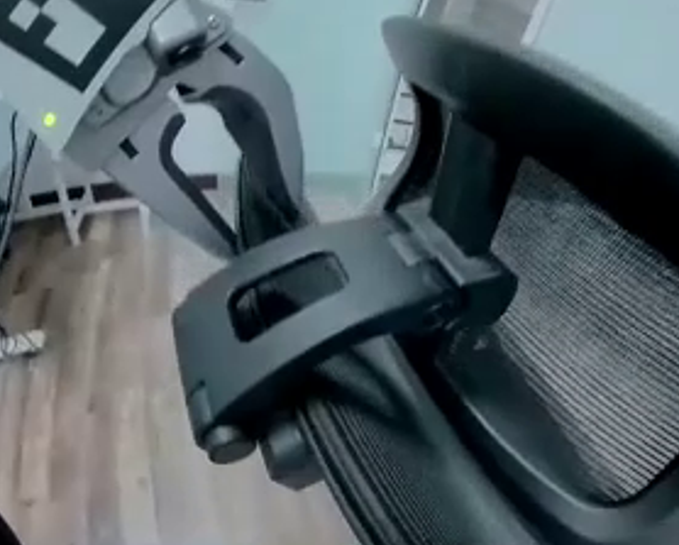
<question>Which is closest to the camera between pixel (299, 343) and pixel (294, 245)? Answer in a sentence.</question>
<answer>Comparing pixel (299, 343) with pixel (294, 245), the nearer to the camera is pixel (299, 343).</answer>
<question>the depth at pixel (238, 106)? Give it in cm. Answer in a sentence.</question>
<answer>Pixel (238, 106) is at a depth of 22.6 cm.</answer>
<question>Depth estimate for pixel (370, 123), please. Give it in cm. Answer in a sentence.</question>
<answer>The camera is separated from pixel (370, 123) by 198.1 cm.</answer>
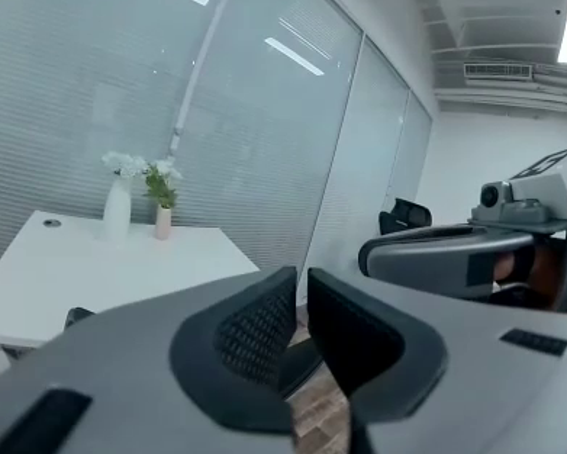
<question>Which is closest to the camera between pixel (325, 205) and pixel (131, 38)? Answer in a sentence.</question>
<answer>Comparing pixel (325, 205) with pixel (131, 38), the nearer to the camera is pixel (131, 38).</answer>
<question>the depth at pixel (210, 273)? Give it in cm. Answer in a sentence.</question>
<answer>Pixel (210, 273) is at a depth of 80.4 cm.</answer>
<question>Depth estimate for pixel (331, 261), please. Give it in cm. Answer in a sentence.</question>
<answer>The camera is separated from pixel (331, 261) by 191.6 cm.</answer>
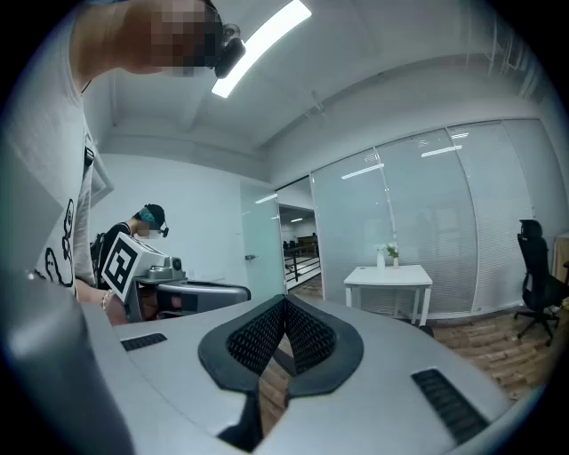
<question>Which is closest to the camera between pixel (344, 273) and pixel (194, 246)? Answer in a sentence.</question>
<answer>Comparing pixel (344, 273) with pixel (194, 246), the nearer to the camera is pixel (194, 246).</answer>
<question>the depth at pixel (326, 177)? Give it in cm. Answer in a sentence.</question>
<answer>Pixel (326, 177) is at a depth of 190.8 cm.</answer>
<question>Depth estimate for pixel (377, 192), please. Give it in cm. Answer in a sentence.</question>
<answer>The camera is separated from pixel (377, 192) by 148.3 cm.</answer>
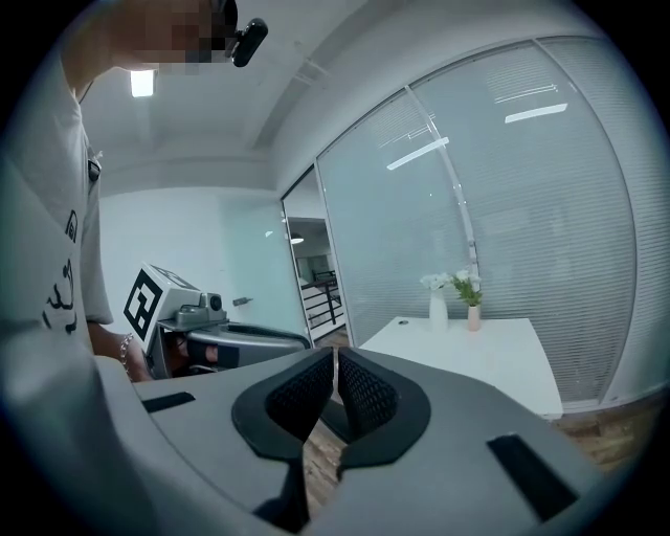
<question>Which is closest to the camera between pixel (263, 253) and pixel (339, 233)? Answer in a sentence.</question>
<answer>Comparing pixel (263, 253) with pixel (339, 233), the nearer to the camera is pixel (339, 233).</answer>
<question>the depth at pixel (221, 138)? Give it in cm. Answer in a sentence.</question>
<answer>Pixel (221, 138) is at a depth of 154.0 cm.</answer>
<question>Depth estimate for pixel (378, 261), please. Give it in cm. Answer in a sentence.</question>
<answer>The camera is separated from pixel (378, 261) by 111.9 cm.</answer>
